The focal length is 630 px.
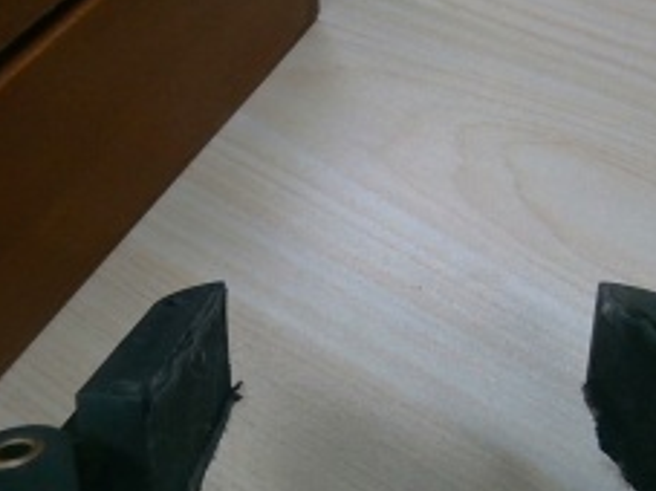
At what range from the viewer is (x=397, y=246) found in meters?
0.14

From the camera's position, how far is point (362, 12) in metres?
0.19

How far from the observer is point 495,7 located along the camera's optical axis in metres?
0.19

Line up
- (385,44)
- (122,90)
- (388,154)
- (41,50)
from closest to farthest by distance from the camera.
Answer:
1. (41,50)
2. (122,90)
3. (388,154)
4. (385,44)

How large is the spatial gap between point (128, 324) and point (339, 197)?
5.7 centimetres

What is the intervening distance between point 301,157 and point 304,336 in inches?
1.93

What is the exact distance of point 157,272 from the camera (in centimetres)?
14.5

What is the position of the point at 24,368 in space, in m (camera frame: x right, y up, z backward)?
(-0.064, -0.026, -0.134)

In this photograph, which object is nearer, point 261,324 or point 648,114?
point 261,324

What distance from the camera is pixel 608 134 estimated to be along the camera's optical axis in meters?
0.16

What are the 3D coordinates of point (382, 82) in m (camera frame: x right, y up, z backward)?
(0.015, 0.044, -0.173)

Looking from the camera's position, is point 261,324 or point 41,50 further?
point 261,324

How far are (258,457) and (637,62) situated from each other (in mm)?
144

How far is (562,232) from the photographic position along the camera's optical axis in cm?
14.4

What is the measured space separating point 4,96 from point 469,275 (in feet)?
0.32

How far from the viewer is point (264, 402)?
12.7cm

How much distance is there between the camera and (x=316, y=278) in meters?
0.14

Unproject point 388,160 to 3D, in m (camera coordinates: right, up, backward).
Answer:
(0.015, 0.021, -0.158)

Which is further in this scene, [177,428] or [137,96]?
[137,96]

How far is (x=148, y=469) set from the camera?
66 mm

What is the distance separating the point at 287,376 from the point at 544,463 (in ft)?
0.18

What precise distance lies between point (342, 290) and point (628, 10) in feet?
0.40

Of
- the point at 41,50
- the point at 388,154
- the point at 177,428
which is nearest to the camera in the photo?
the point at 177,428
